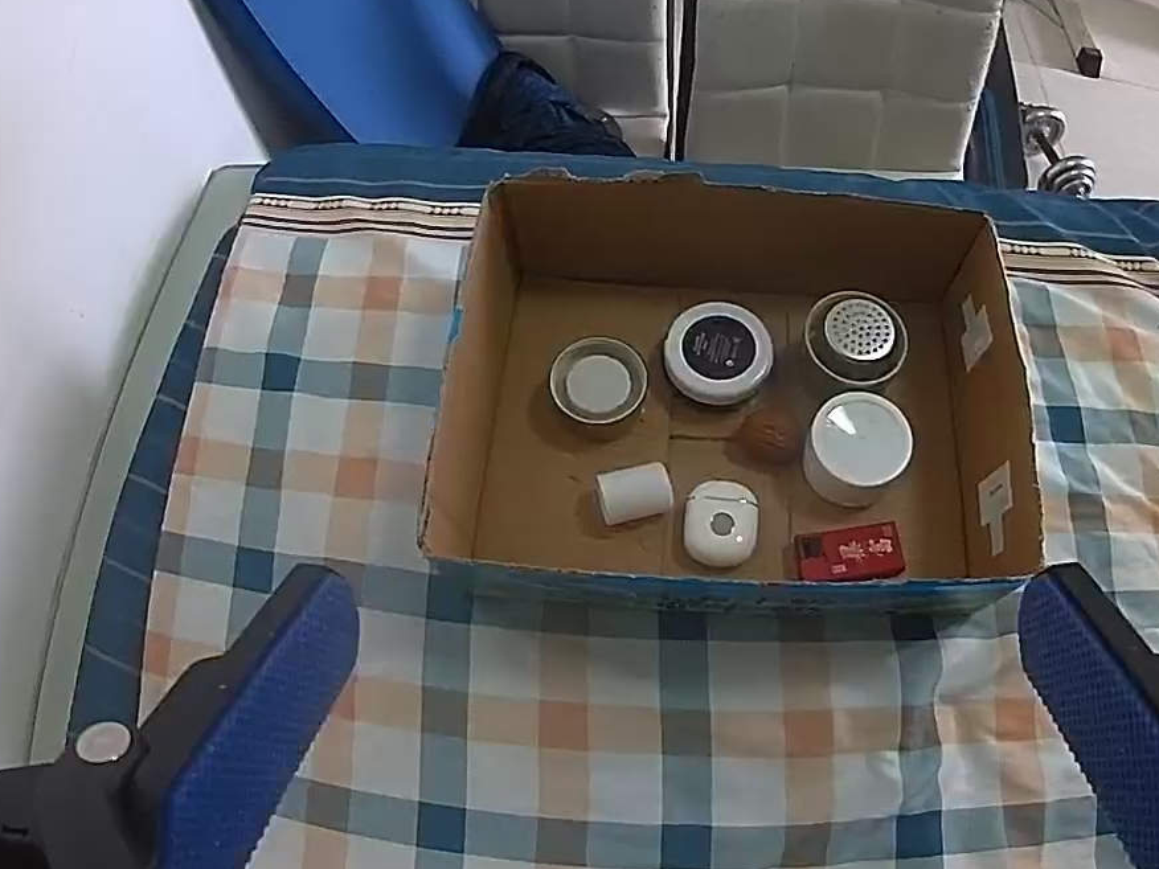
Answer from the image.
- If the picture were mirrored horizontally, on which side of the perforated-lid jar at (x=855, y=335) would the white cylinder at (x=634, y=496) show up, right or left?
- right
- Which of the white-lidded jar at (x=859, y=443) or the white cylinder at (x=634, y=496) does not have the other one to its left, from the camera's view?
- the white cylinder
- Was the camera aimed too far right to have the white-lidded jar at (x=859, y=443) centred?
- no
